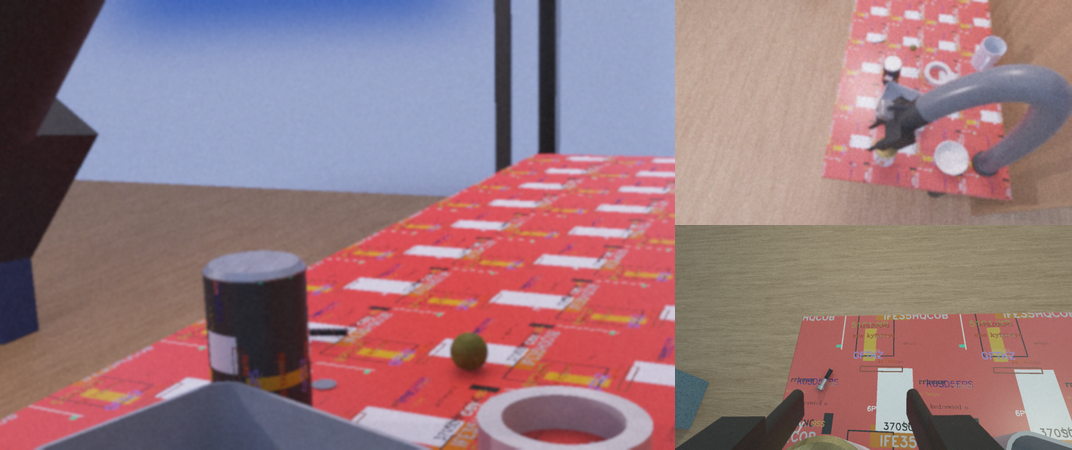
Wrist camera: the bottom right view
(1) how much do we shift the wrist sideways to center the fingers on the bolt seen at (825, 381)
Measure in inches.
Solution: 1.8in to the left.
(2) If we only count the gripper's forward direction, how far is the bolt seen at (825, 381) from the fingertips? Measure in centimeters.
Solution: Close to 11.8cm.
